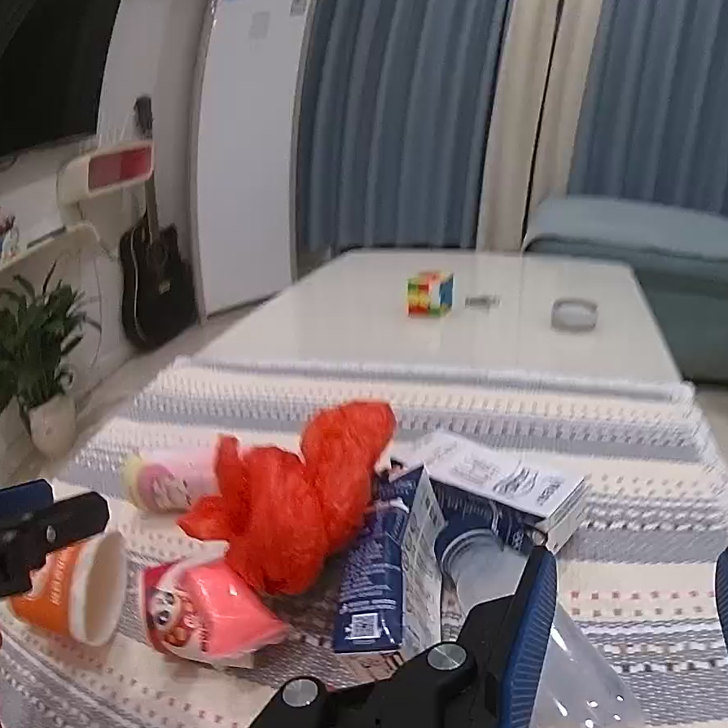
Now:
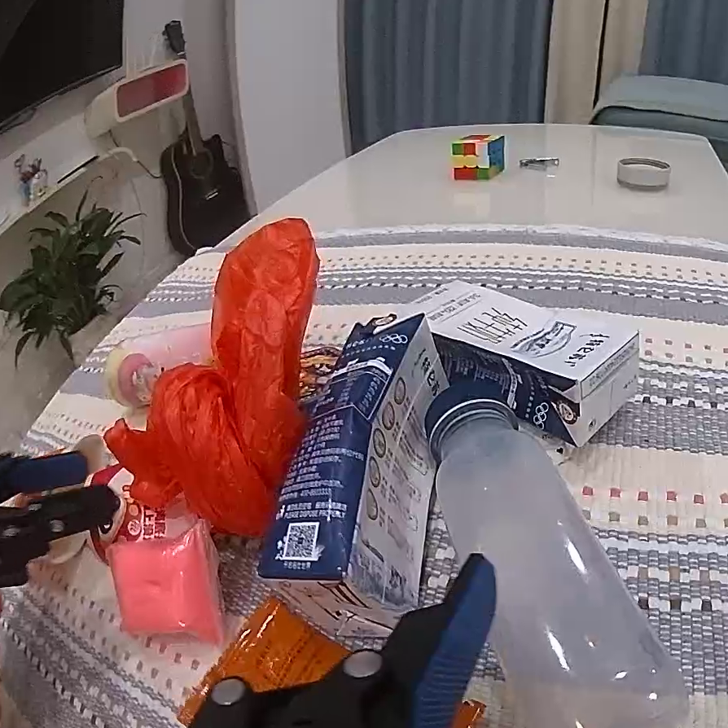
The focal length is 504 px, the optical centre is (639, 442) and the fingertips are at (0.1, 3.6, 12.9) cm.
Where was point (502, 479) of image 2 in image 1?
[505, 586]
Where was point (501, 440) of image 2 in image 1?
[499, 560]
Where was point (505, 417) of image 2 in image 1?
[495, 543]
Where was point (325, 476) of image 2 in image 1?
[376, 582]
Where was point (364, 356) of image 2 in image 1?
[385, 497]
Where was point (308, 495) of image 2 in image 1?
[364, 595]
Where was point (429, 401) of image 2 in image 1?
[436, 530]
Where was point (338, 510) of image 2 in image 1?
[390, 605]
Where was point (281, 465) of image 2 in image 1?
[337, 573]
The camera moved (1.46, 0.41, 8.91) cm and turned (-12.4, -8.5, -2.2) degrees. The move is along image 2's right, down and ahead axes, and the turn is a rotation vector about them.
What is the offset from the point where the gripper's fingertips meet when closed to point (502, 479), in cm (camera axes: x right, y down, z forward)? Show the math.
In image 1: (505, 586)
Lens distortion: too large to triangulate
Estimated depth ≈ 16.3 cm
Right of the camera ≈ -4.6 cm
Down from the camera ≈ 1.2 cm
Offset = (right, down, depth) − fingertips = (-4.6, 1.2, 16.3) − (0.1, 3.6, 12.9) = (-4.7, -2.4, 3.4) cm
If I closed now, would that point be between the fingertips? no
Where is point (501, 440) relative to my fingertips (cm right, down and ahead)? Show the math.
In image 1: (499, 560)
Lens distortion: small
Corrected for the turn = (499, 560) rotated by (12.4, 8.5, 2.2) degrees = (577, 443)
Shift in x = 577 − 501 = 76 px
Pixels from centre = 577 − 639 = -62 px
Depth = (focal length × move right − pixels from centre × move ahead) / shift = (504 × 1.46 − (-62) × 8.91) / 76 = (735.84 − (-552.42)) / 76 = 1288.26 / 76 = 17.0 cm
Right of the camera ≈ -4.8 cm
Down from the camera ≈ 0.0 cm
Offset = (right, down, depth) − fingertips = (-4.8, 0.0, 17.0) − (0.1, 3.6, 12.9) = (-4.9, -3.6, 4.1) cm
If I closed now, would that point be between the fingertips? no
